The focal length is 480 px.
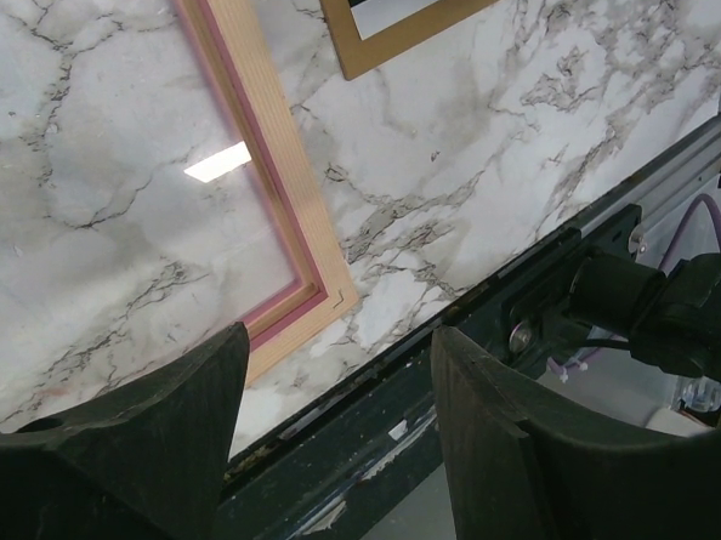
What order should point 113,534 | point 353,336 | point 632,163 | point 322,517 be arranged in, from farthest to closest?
1. point 632,163
2. point 322,517
3. point 353,336
4. point 113,534

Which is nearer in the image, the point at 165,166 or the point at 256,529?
the point at 165,166

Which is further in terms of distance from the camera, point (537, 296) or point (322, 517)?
point (537, 296)

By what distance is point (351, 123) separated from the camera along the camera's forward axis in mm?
235

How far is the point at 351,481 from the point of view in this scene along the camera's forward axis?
328 mm

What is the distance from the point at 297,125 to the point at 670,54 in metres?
0.369

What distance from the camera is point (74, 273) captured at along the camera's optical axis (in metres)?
0.181

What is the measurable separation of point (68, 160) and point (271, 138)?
0.073m

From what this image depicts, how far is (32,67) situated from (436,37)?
0.183 m

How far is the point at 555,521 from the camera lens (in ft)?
0.204

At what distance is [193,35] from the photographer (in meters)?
0.180

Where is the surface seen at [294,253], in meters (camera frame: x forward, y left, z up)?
(0.232, 0.032, 0.008)

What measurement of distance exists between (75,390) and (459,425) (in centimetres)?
16.5

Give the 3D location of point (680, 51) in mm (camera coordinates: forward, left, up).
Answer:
(415, -281, 192)

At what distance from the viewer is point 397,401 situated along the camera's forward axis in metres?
0.334

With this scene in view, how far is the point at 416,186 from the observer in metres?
0.276

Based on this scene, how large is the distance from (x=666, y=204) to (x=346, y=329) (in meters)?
0.411

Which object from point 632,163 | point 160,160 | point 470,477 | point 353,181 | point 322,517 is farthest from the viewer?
point 632,163

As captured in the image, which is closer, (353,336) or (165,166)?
(165,166)

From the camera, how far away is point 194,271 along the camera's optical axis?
0.211 metres

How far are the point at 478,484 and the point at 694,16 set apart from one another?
19.19 inches

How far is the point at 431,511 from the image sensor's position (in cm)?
41.1

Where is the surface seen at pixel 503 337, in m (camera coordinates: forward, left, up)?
(0.381, -0.115, -0.055)
